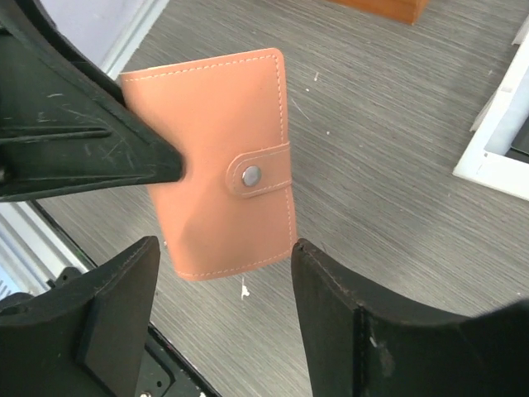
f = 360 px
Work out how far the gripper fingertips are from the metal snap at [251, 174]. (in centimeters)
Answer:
roughly 3.7 cm
